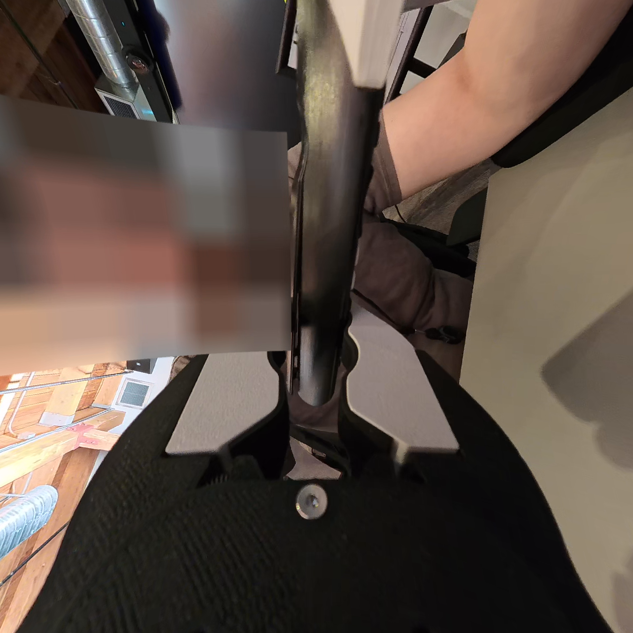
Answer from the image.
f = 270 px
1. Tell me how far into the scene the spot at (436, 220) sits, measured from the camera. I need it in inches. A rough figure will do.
72in
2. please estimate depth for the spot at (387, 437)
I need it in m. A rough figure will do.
0.07m
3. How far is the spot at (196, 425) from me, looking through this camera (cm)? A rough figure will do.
7cm
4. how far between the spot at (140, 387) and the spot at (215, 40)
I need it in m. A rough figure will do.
5.18m
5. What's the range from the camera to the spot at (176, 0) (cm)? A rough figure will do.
112cm
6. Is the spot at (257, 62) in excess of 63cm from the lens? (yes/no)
yes
